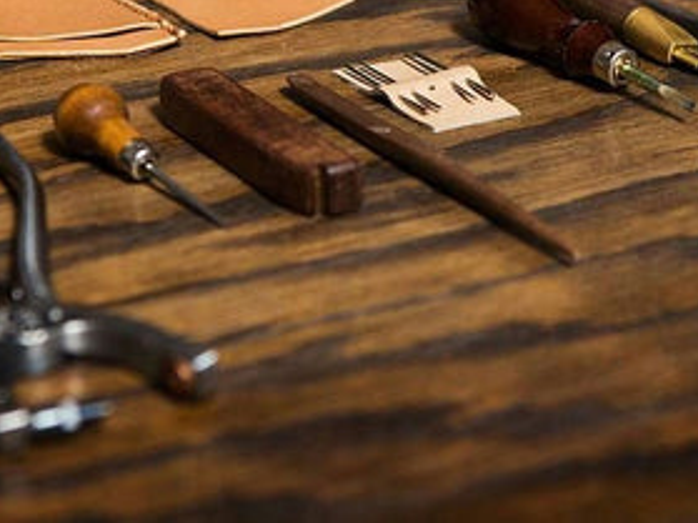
### I want to know how far the awl with wooden handle near (556, 33) is from the camera.
(1) 117 cm
(2) 30 cm
(3) 16 cm
(4) 60 cm
1

